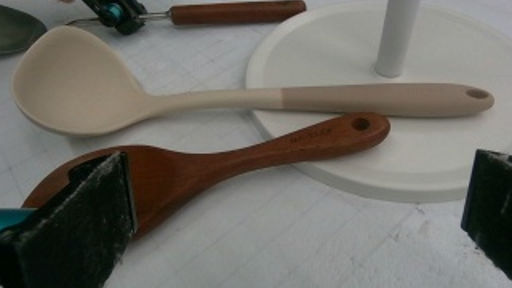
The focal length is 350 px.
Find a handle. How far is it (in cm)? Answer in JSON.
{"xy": [261, 10], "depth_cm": 31.6}
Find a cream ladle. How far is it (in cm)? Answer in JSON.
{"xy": [80, 96], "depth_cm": 23.8}
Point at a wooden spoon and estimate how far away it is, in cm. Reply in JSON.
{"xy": [172, 175], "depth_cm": 19.2}
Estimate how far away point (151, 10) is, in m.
0.362
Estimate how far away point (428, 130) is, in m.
0.210
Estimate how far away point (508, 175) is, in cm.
7.7
